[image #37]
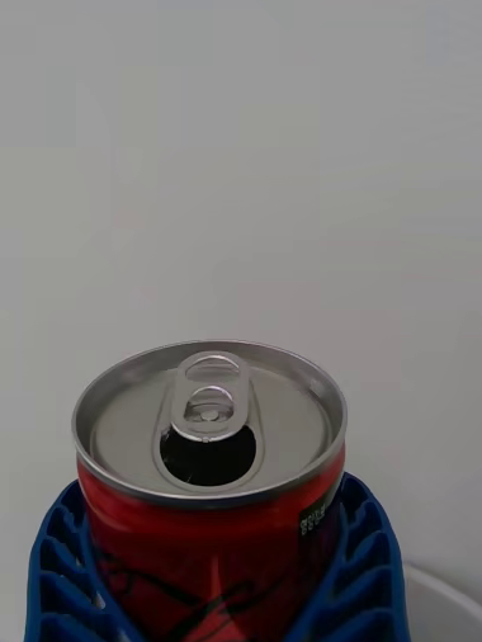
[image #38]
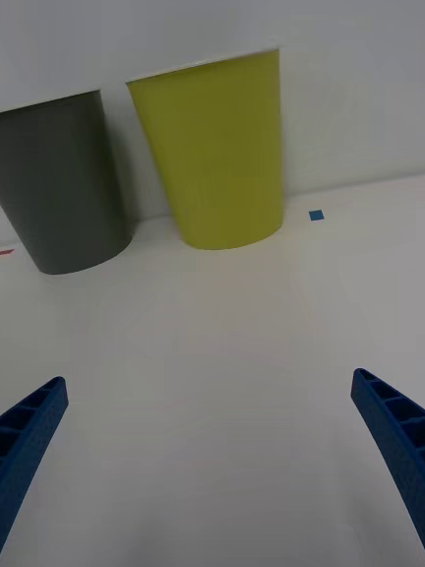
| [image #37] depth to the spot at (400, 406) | 22 cm |
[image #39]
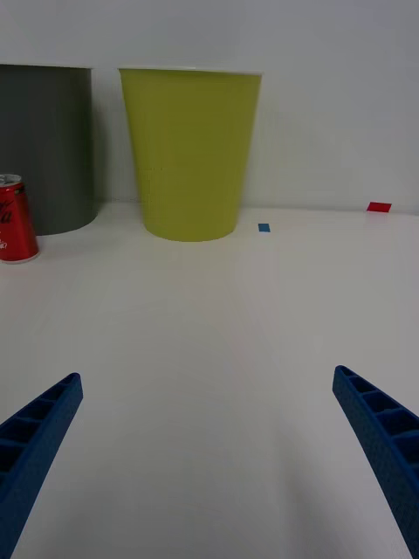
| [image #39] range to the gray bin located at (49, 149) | 47 cm |
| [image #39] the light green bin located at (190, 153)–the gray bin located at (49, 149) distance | 20 cm |
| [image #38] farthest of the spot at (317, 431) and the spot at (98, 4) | the spot at (98, 4) |
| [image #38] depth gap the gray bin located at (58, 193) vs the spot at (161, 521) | 28 cm |
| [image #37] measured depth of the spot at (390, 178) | 19 cm |
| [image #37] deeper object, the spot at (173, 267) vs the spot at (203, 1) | the spot at (173, 267) |
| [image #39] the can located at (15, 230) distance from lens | 43 cm |
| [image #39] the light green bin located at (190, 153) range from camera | 45 cm |
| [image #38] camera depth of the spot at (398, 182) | 62 cm |
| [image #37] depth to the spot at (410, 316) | 21 cm |
